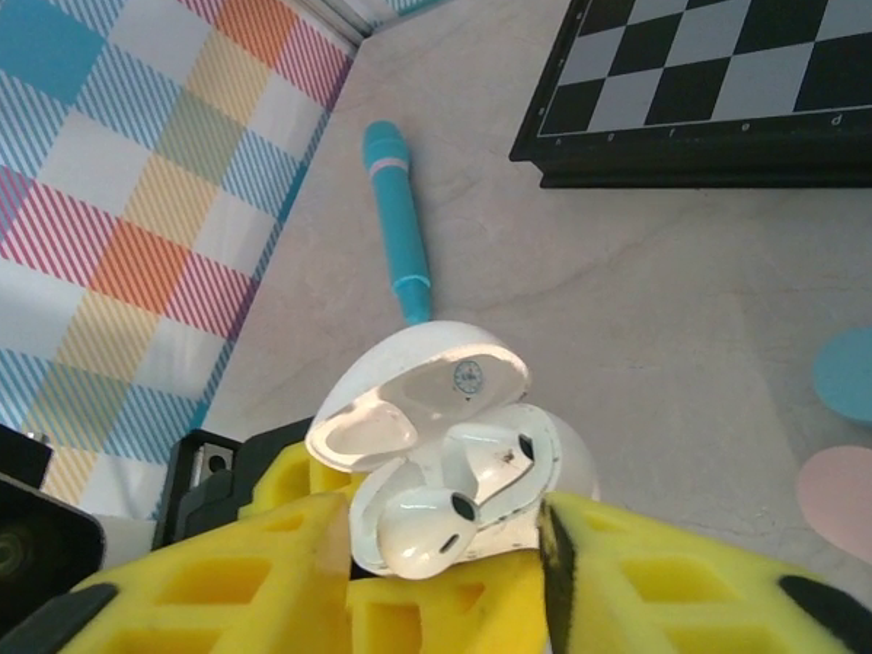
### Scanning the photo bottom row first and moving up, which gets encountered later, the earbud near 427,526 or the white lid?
The white lid

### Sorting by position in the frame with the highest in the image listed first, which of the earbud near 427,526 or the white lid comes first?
The white lid

